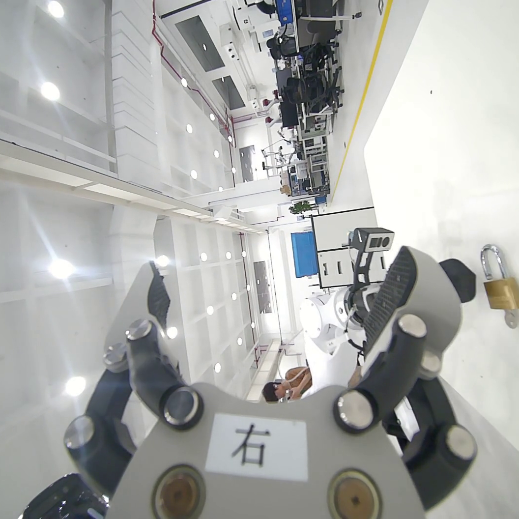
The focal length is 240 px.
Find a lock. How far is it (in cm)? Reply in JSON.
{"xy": [504, 292], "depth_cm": 25.9}
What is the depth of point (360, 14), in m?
2.38
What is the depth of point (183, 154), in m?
4.71
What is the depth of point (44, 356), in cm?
230.6
